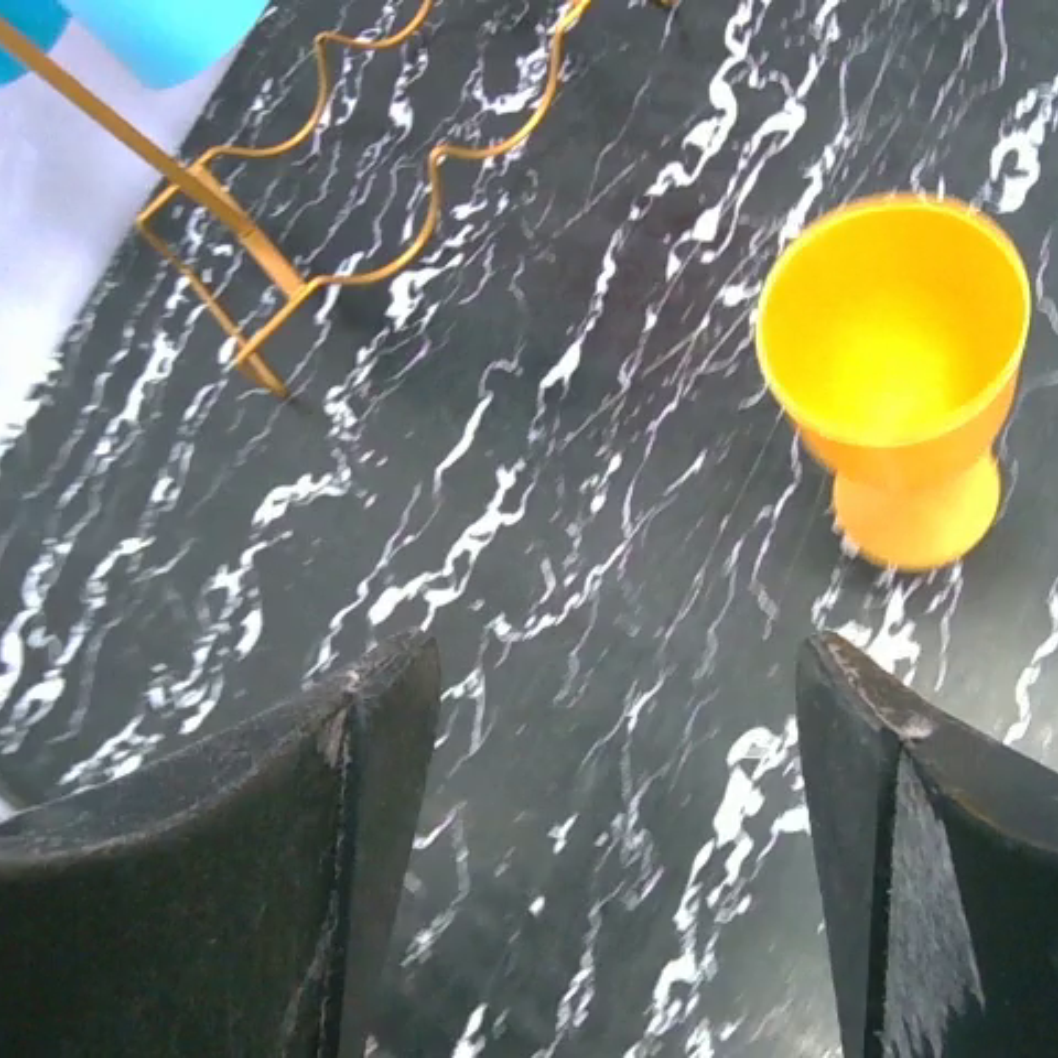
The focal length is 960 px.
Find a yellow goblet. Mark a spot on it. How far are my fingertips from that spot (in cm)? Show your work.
Where the fingertips would meet: pixel (612, 652), depth ~ 14.9 cm
Yellow goblet: pixel (898, 287), depth ~ 33.5 cm
Ahead = object depth - fingertip depth = 33.5 - 14.9 = 18.6 cm
Right of the fingertips ~ 9.0 cm
Down from the fingertips ~ -10.6 cm
Total distance = sqrt(ahead**2 + right**2 + down**2) = sqrt(18.6**2 + 9.0**2 + (-10.6)**2) = 23.2 cm
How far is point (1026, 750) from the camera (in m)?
0.398
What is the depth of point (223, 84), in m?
0.692
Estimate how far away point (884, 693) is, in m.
0.114
